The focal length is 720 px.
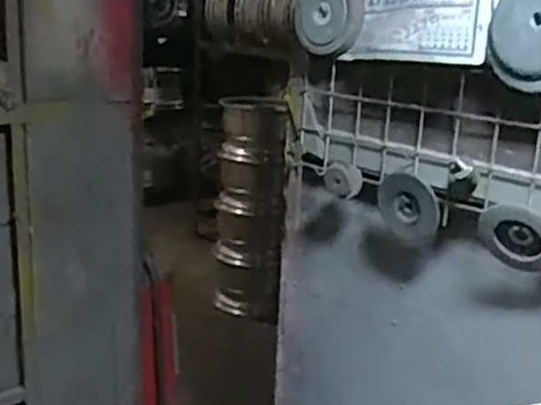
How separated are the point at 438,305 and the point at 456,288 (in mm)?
44

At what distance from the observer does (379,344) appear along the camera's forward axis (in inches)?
41.47

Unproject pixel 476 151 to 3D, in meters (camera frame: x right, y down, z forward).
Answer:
(0.248, -0.061, 0.853)

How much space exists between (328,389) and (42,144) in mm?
701

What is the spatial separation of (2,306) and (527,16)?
3.606 feet

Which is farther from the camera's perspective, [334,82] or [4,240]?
[4,240]

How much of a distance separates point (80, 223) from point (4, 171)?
19.0 cm

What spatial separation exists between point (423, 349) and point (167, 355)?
715mm

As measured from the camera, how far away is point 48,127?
4.533ft

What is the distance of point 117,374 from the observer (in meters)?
1.53

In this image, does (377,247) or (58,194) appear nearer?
(377,247)

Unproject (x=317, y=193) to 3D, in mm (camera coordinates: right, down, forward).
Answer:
(70, -13, 1067)

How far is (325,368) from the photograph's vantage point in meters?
1.13

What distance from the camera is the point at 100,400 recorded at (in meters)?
1.53

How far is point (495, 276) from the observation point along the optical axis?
87.7 cm

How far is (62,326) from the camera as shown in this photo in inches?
57.66

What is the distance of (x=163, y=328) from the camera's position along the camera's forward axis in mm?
1543

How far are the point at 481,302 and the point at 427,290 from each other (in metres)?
0.08

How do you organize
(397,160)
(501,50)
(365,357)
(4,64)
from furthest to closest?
(4,64)
(365,357)
(397,160)
(501,50)

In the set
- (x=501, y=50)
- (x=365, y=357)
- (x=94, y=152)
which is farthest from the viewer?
(x=94, y=152)

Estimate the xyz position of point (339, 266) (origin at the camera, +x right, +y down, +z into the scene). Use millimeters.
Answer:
(102, 94, 1048)

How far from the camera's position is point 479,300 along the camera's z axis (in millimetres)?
912

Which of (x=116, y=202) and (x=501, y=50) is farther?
(x=116, y=202)
